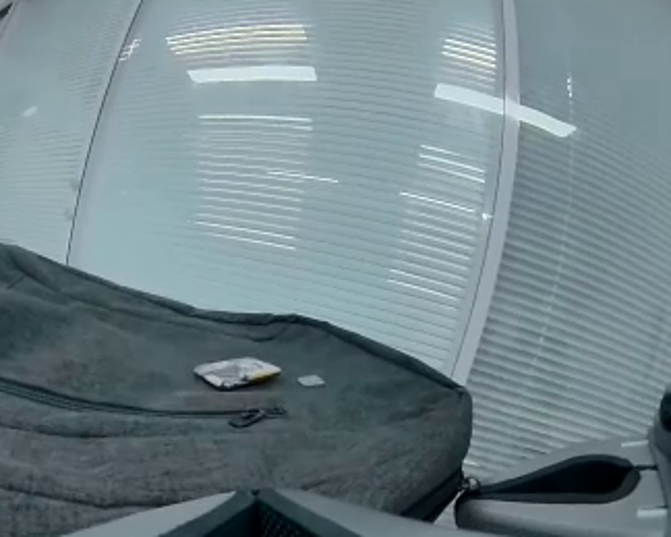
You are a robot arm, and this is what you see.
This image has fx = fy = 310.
Would you say the surface at [94, 96] or the surface at [257, 504] is farther from the camera? Answer in a sentence.
Answer:
That would be the surface at [94, 96].
Range to the surface at [313, 475]? Answer in a sentence.
Answer:
Its depth is about 11.6 cm.
At what distance from the camera does the surface at [473, 289] appear? Answer in a sentence.
Answer:
It's about 69.2 cm away.
Okay, the surface at [245, 332] versus the surface at [527, 345]: which one's closer to the camera? Tell me briefly.
Answer:
the surface at [245, 332]
In three-dimensional space, how far apart are the surface at [245, 332] and the surface at [313, 475]? Tell me briefly.
Answer:
About 25.3 cm.
Can you tell if the surface at [199, 224] is more than 30 cm away from the camera? True or false?
Answer:
True.
